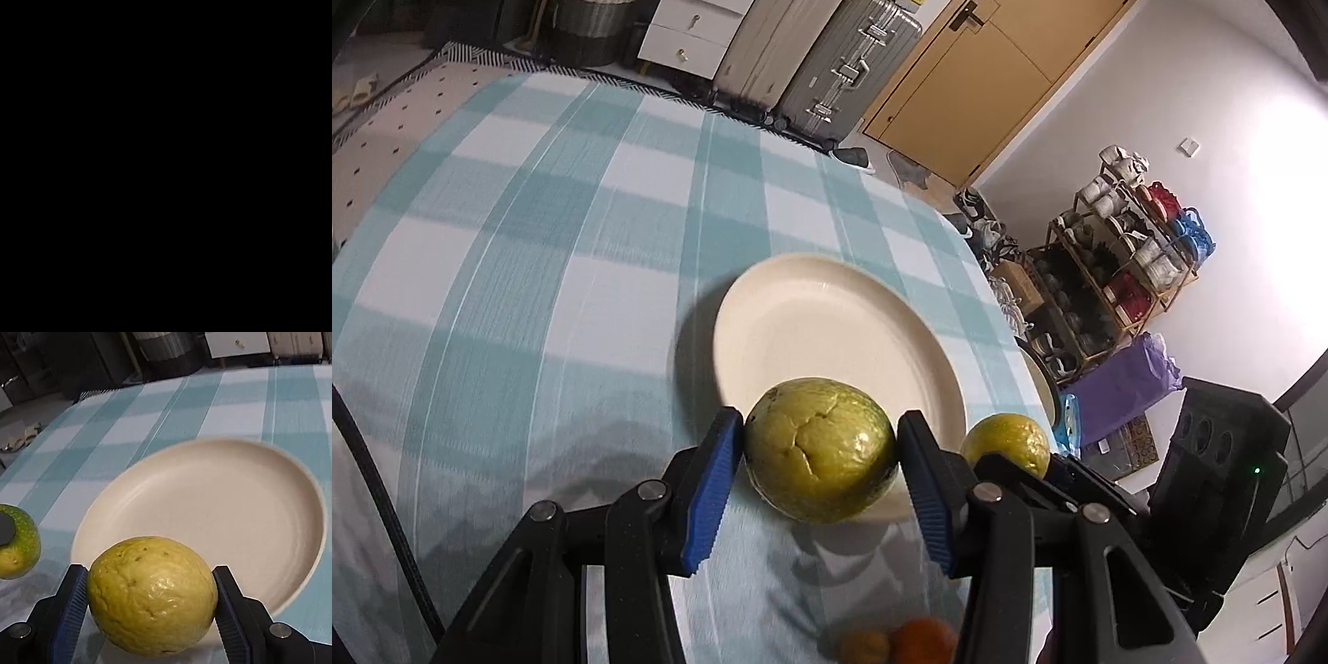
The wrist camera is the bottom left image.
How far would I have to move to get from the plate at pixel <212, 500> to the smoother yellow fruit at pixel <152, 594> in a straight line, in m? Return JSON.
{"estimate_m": 0.176}

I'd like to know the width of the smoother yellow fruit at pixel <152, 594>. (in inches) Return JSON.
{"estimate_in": 1.8}

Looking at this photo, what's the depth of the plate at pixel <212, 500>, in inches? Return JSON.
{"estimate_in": 10.1}

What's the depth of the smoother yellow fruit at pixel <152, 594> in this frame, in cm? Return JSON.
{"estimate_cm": 9.2}

